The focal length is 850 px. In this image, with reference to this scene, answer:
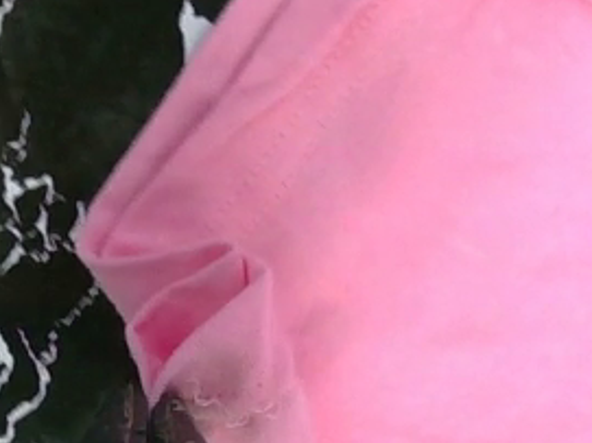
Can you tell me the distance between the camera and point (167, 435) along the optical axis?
4.65 inches

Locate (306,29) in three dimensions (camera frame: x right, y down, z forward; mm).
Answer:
(1, -36, 167)

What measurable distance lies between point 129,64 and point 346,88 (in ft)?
0.138

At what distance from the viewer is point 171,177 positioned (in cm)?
16.0

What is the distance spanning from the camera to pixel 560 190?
192 millimetres

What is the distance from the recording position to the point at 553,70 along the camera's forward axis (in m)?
0.187

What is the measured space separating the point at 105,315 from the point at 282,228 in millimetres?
39

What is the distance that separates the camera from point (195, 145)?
0.160 m

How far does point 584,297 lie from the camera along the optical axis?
7.79 inches

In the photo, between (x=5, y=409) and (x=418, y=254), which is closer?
(x=5, y=409)

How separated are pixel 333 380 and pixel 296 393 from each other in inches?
0.40

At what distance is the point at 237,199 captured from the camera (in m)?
0.165

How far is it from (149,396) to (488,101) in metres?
0.090

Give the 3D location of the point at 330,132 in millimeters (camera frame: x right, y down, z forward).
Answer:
(6, -17, 171)

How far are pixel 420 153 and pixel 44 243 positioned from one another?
77 mm

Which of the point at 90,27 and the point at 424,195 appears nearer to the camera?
the point at 90,27

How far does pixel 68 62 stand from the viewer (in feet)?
0.503

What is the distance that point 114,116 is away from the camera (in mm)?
158

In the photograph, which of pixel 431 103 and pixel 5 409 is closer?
pixel 5 409

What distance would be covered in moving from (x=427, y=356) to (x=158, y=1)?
92mm

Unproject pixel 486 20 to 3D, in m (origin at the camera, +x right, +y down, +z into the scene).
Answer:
(0.036, -0.039, 0.180)
